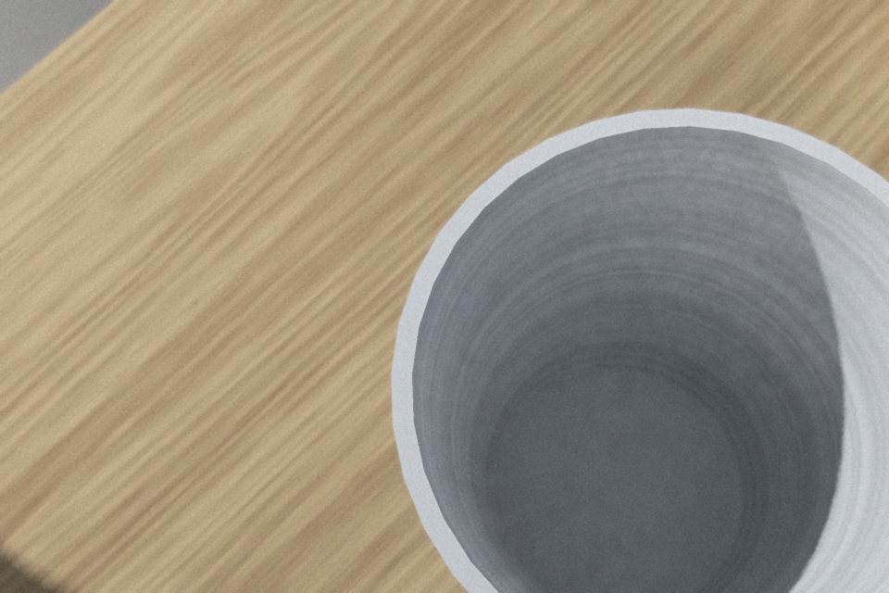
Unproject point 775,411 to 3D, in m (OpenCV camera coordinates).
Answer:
(0.067, 0.023, 0.238)

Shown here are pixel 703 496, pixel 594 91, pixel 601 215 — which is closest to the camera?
pixel 601 215

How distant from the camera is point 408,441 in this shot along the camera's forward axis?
0.547ft

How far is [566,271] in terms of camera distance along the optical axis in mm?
218

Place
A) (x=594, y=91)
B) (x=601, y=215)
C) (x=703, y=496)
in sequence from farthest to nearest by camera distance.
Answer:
(x=594, y=91)
(x=703, y=496)
(x=601, y=215)

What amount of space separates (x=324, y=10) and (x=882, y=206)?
174mm

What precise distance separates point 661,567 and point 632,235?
0.085m

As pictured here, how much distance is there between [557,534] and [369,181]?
98mm

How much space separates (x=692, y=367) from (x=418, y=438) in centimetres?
10.7

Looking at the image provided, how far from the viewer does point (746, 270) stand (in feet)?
0.702

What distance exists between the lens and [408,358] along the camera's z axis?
170 millimetres

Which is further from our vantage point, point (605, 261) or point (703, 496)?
point (703, 496)

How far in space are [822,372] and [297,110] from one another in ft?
0.487

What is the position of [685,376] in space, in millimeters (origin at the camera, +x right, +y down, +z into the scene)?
(54, 18, 263)

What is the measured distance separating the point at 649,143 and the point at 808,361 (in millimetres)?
61

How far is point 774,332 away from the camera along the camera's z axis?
223 mm

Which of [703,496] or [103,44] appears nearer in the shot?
[703,496]

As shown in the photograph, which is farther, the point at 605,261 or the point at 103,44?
the point at 103,44

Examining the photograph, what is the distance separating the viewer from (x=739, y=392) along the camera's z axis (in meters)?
0.250

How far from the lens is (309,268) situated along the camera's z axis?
286 millimetres

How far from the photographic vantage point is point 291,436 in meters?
0.273

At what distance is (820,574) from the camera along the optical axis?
0.652 ft

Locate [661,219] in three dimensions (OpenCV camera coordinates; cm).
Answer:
(3.8, -1.4, 20.7)
